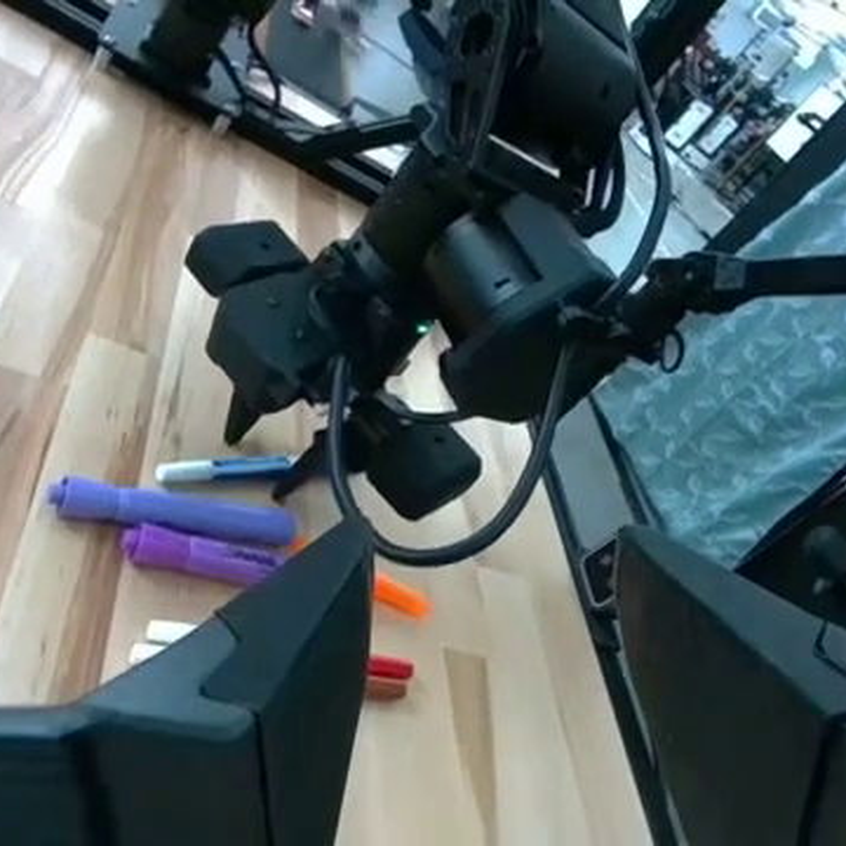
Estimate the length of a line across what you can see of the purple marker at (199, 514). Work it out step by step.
True size: about 11.9 cm
Edges: (49, 494), (294, 527)
Size in pixels = sqrt((294 - 49)^2 + (527 - 494)^2) = 247 px
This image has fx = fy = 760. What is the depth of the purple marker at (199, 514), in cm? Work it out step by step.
Distance = focal length * true size / size in pixels = 760 * 11.9 / 247 = 36.6 cm
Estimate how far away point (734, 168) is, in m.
4.790
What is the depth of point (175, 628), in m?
0.338
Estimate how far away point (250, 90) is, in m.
0.729
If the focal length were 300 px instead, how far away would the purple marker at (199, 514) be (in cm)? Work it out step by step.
Distance = focal length * true size / size in pixels = 300 * 11.9 / 247 = 14.5 cm
